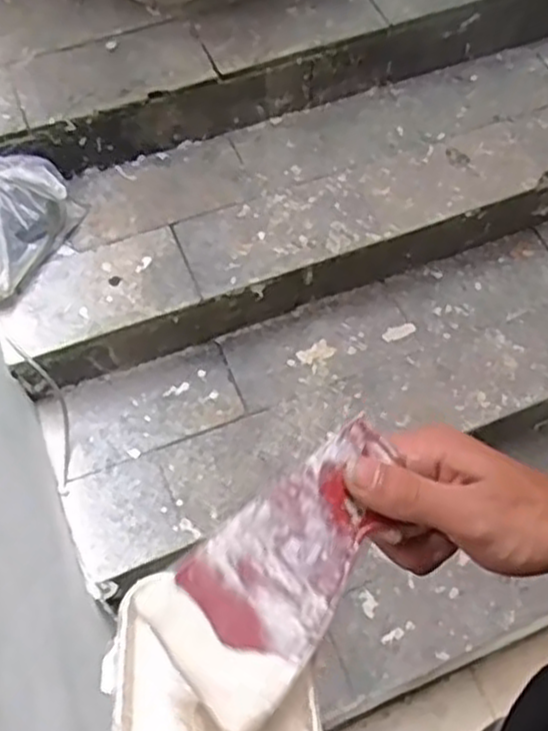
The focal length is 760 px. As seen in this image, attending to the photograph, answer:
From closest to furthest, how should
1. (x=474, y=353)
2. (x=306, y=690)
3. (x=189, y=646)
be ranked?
(x=189, y=646) < (x=306, y=690) < (x=474, y=353)

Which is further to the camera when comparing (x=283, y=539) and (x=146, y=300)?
(x=146, y=300)

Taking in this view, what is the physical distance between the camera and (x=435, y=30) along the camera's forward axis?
127.9cm

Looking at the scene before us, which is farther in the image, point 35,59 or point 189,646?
point 35,59

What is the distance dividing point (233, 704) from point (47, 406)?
914 mm

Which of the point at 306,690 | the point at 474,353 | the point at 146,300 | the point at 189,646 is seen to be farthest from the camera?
the point at 474,353

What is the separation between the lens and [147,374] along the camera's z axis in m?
1.219

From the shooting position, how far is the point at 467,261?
1.316 meters

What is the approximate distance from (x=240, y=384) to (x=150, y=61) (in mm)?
523

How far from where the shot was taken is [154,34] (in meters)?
1.201

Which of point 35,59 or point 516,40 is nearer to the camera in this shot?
point 35,59

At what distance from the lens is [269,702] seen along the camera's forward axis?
13.25 inches

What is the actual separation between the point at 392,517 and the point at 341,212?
0.913m

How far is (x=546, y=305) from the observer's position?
1.288 metres

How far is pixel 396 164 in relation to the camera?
123.9 cm

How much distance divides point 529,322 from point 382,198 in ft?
1.069

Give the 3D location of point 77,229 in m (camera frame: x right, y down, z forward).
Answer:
(-0.304, -0.211, 1.188)

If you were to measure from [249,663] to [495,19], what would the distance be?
1264 mm

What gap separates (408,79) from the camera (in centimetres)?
132.0

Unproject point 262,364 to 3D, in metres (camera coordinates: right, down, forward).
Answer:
(-0.018, -0.002, 1.232)

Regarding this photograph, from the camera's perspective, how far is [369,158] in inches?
48.96

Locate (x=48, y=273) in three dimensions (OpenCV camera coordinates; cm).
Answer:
(-33.6, -13.7, 114.9)

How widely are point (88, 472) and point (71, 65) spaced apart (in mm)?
623
